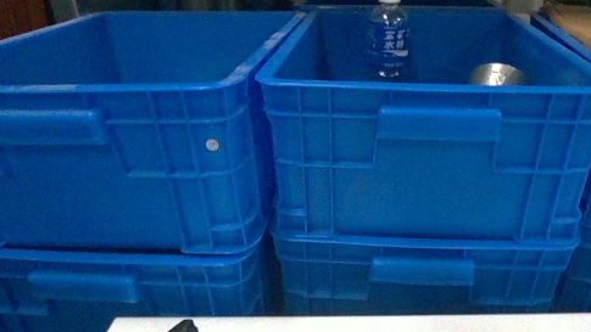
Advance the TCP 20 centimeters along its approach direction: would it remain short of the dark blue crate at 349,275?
Yep.
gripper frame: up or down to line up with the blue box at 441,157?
down
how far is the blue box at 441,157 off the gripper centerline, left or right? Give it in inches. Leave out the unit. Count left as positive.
-2.7
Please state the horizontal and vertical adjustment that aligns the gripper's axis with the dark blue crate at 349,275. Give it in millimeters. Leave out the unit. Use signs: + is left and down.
18, 251
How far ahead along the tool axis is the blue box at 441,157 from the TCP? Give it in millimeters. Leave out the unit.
337
